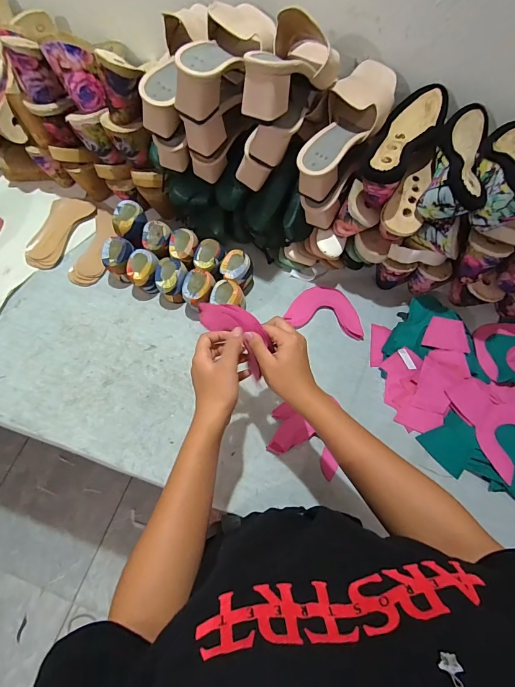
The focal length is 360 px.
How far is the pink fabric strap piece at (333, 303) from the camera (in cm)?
67.1
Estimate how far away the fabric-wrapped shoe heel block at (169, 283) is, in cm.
64.6
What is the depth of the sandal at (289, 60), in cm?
47.3
